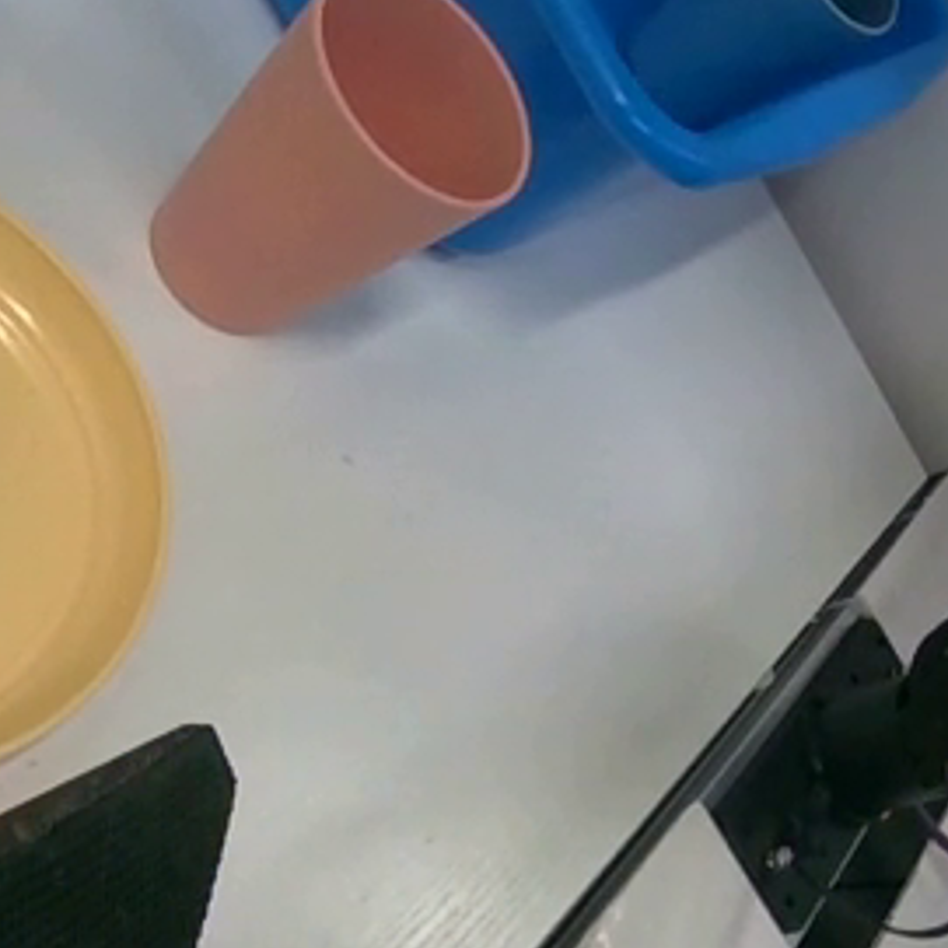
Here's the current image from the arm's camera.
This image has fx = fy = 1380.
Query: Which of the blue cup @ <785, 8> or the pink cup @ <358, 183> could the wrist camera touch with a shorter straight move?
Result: the pink cup
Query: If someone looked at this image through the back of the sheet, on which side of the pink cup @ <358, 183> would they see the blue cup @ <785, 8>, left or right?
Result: left
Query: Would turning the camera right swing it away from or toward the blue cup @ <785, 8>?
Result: toward
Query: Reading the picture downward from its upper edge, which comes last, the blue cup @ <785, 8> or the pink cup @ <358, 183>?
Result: the pink cup
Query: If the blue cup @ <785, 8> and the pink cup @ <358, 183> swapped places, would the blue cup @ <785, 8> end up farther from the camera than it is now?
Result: no
